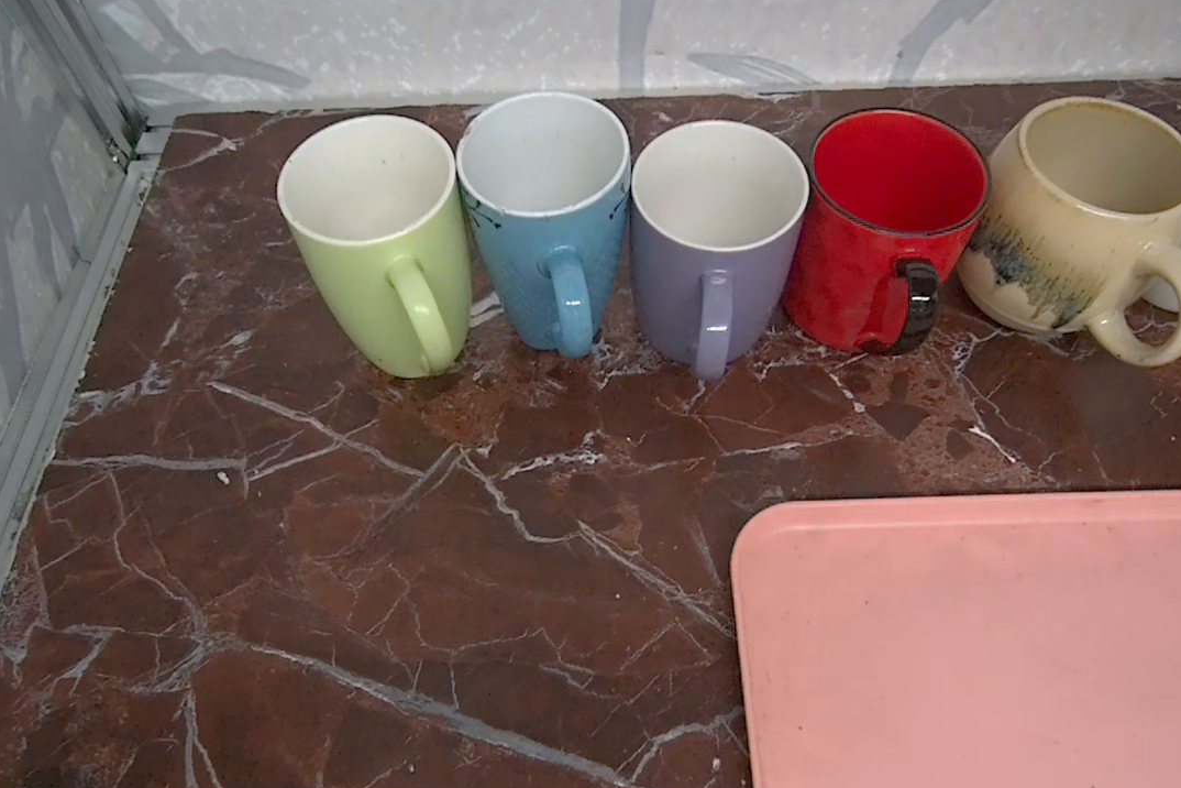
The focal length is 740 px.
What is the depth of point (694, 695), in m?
0.332
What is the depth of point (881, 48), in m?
0.546
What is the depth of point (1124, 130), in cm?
38.1
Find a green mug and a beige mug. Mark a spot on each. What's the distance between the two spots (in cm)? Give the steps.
Green mug: pixel (365, 189), depth ≈ 37.9 cm
Beige mug: pixel (1083, 226), depth ≈ 34.8 cm
Difference across the image ≈ 34.9 cm
Depth difference = 37.9 − 34.8 = 3.1 cm
Straight-line distance = √(difference across the image² + depth difference²) = √(34.9² + 3.1²) = 35.0 cm
